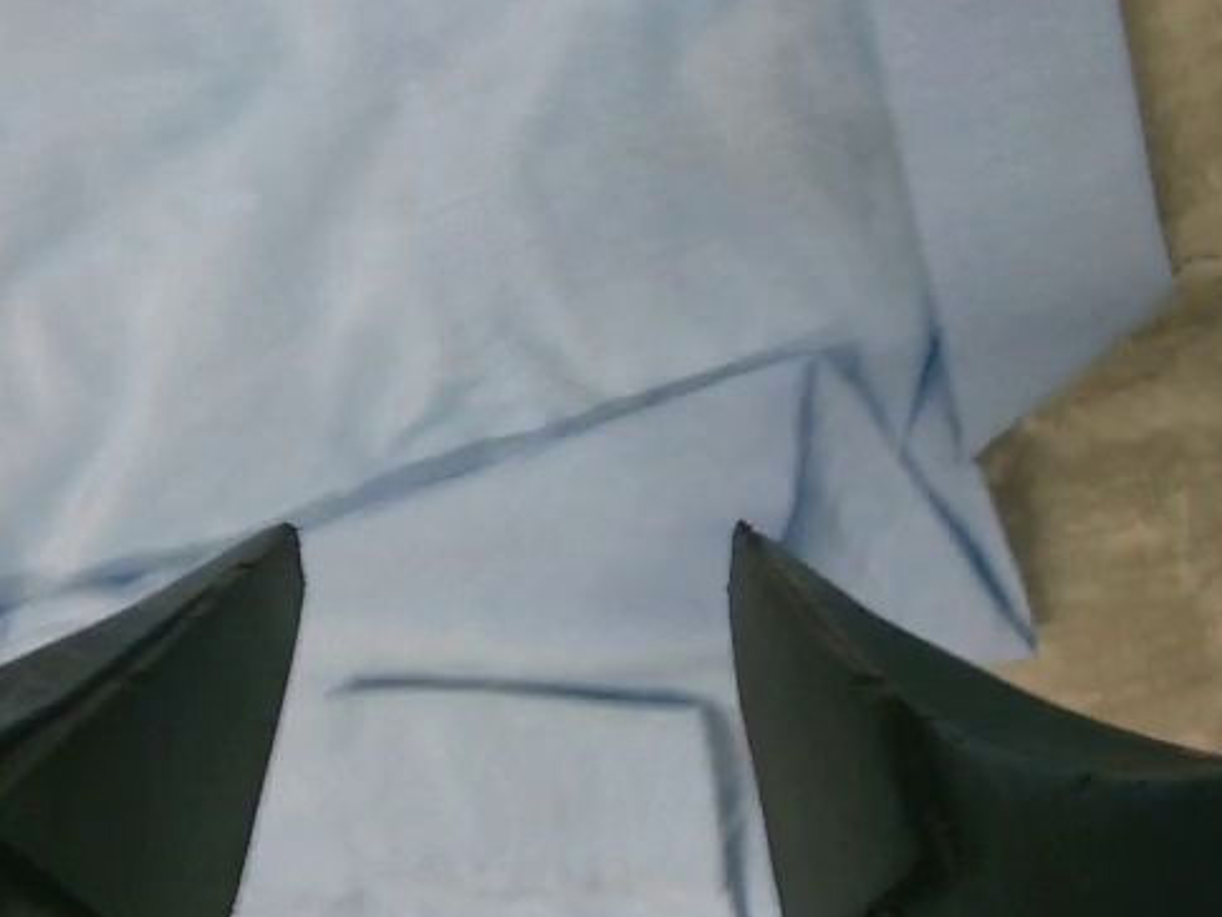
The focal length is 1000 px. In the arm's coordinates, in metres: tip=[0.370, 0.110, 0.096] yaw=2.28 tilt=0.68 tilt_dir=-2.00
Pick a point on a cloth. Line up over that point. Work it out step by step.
Cloth: at (516, 210)
Where the gripper would land: (652, 414)
Gap right in the picture ≈ -0.033 m
Gap up in the picture ≈ 0.046 m
Picture right, in the arm's axes = (cos(yaw), sin(yaw)) = (cos(2.28), sin(2.28)) = (-0.651, 0.759)
Picture up, in the arm's axes = (-sin(yaw), cos(yaw)) = (-0.759, -0.651)
Move = gap right × picture right + gap up × picture up = -0.033 × (-0.651, 0.759) + 0.046 × (-0.759, -0.651) = (-0.013, -0.055) m
New position = tip + move = (0.370, 0.110) + (-0.013, -0.055) = (0.357, 0.055) m
Distance to move = √((-0.013)² + (-0.055)²) = 0.057 m
Lined up before moving (within 0.02 m)? 0.057 ≥ 0.02, so no
